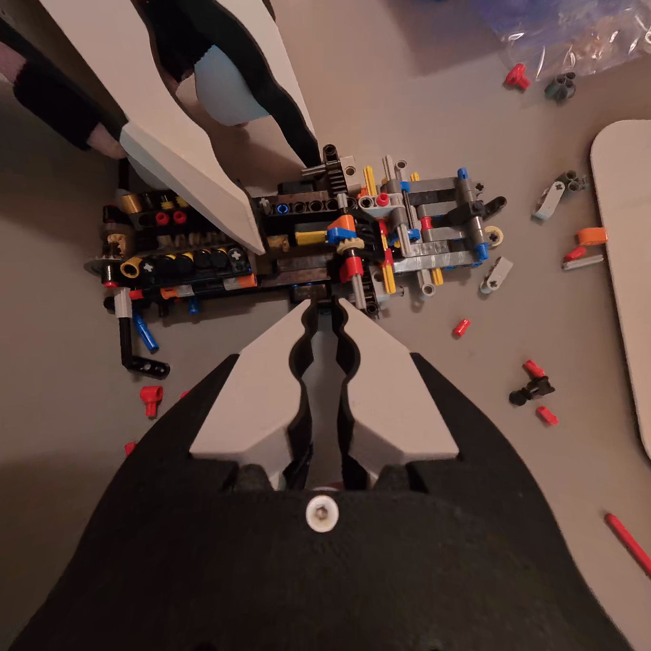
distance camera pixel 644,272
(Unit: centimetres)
16.6
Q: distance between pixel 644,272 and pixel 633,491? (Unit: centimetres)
12.7
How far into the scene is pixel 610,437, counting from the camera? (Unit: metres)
0.155
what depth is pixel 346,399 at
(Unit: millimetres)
77
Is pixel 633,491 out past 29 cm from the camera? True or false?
false
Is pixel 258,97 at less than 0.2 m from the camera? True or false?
true
